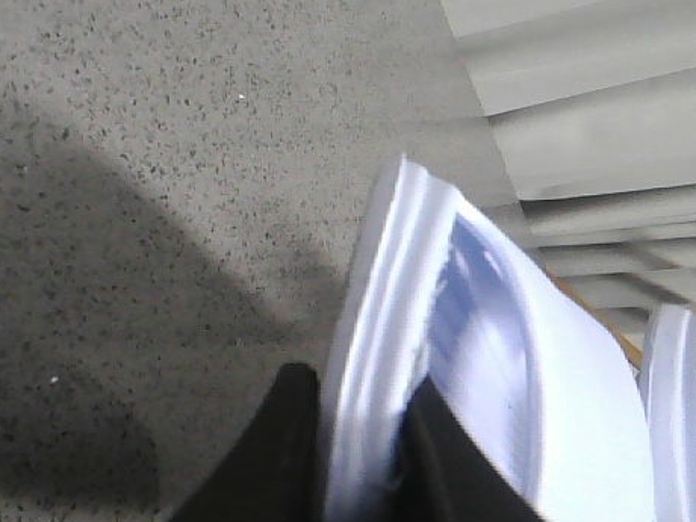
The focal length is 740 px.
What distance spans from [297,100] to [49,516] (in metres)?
0.235

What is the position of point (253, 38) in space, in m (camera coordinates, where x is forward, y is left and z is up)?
(0.347, 0.045, 0.105)

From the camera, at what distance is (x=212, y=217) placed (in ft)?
1.005

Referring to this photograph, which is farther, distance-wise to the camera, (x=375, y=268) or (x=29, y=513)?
(x=29, y=513)

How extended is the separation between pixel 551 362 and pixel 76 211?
15.9 centimetres

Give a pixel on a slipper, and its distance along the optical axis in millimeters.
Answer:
[536, 377], 140 millimeters

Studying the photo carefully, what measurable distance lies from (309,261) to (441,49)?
351 mm

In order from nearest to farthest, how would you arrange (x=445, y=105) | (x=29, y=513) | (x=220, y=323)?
(x=29, y=513) → (x=220, y=323) → (x=445, y=105)

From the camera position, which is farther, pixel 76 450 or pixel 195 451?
pixel 195 451

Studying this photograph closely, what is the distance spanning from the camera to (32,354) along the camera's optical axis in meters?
0.218

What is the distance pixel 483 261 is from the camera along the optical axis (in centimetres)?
14.9

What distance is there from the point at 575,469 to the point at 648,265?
3.450 feet

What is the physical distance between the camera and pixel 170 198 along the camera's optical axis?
0.924ft

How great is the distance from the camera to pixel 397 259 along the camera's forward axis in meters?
0.107

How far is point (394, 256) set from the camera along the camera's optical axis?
0.352 ft

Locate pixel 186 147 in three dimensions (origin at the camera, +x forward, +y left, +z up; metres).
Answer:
(0.293, 0.064, 0.045)

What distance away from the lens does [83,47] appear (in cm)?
24.4

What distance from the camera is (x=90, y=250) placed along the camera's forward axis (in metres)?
0.241
